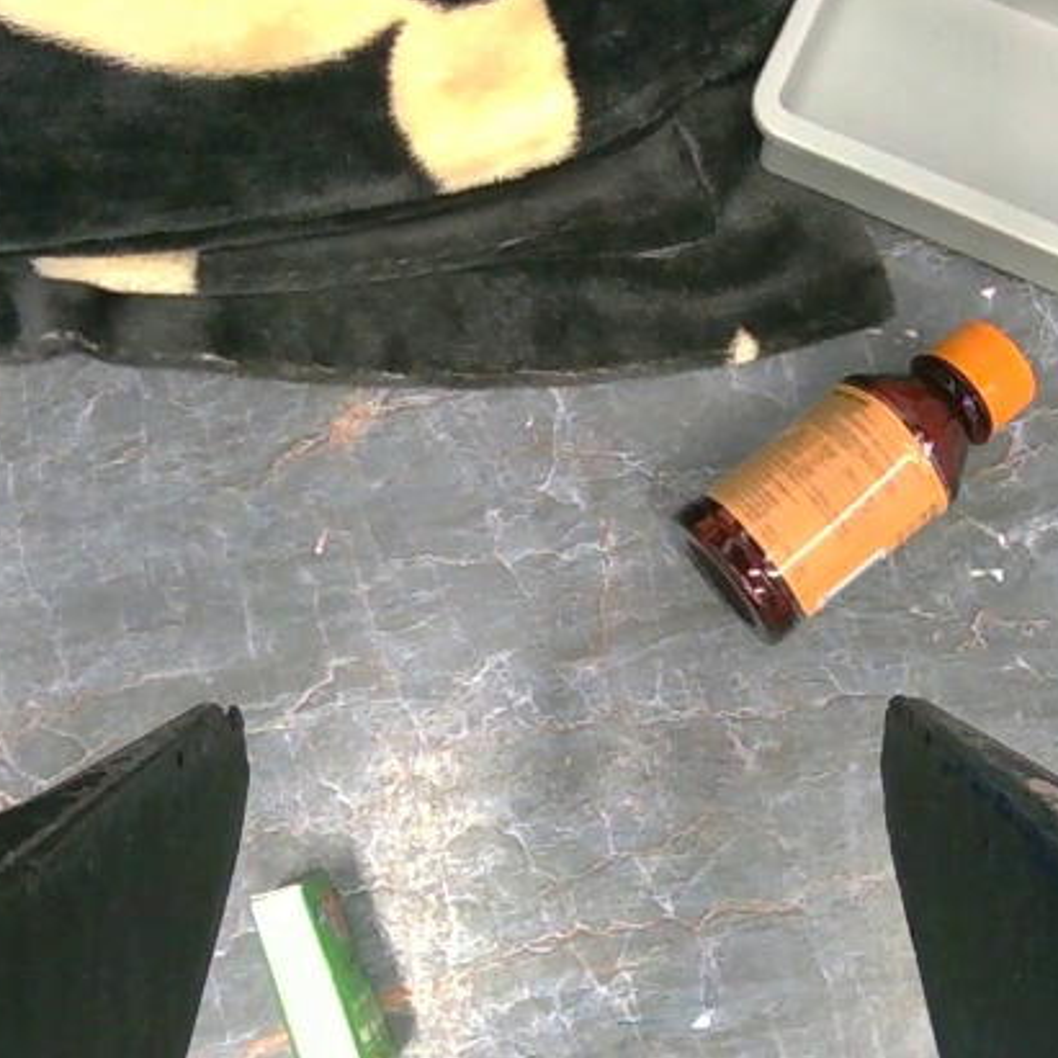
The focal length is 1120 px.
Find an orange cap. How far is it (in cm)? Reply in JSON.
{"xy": [976, 348], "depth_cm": 29.2}
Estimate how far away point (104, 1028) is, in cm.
10.3
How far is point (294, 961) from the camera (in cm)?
28.2
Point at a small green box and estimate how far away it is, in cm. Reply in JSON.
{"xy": [325, 992], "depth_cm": 28.2}
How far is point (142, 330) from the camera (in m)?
0.33
